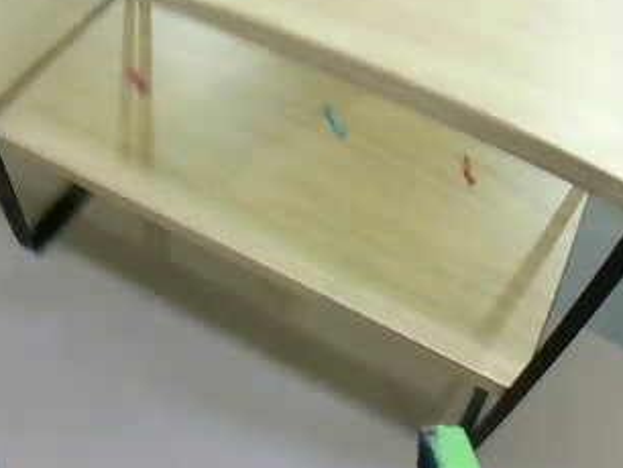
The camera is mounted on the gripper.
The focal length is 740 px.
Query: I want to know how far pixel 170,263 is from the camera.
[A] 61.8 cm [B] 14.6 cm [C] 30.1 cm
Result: A
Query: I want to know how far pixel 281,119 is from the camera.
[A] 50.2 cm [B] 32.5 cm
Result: A
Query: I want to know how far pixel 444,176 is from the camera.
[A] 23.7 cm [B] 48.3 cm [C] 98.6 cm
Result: B
